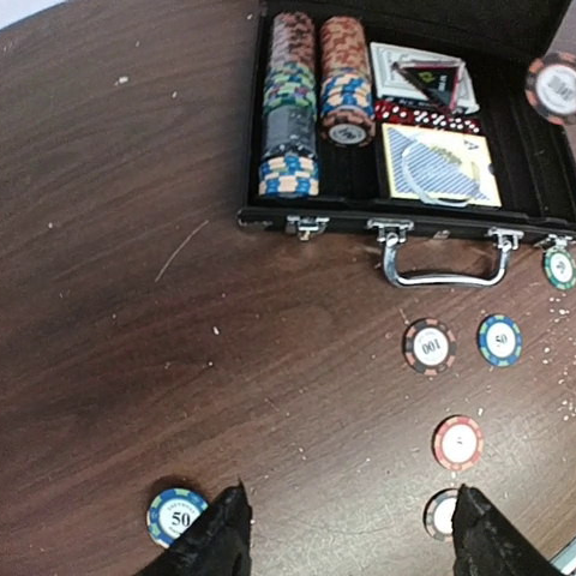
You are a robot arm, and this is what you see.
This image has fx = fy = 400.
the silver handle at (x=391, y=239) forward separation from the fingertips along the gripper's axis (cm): 20
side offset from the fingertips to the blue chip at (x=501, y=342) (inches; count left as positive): -5
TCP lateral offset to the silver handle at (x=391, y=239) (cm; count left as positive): -3
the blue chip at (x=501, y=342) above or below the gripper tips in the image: above
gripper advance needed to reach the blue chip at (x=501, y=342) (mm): 193
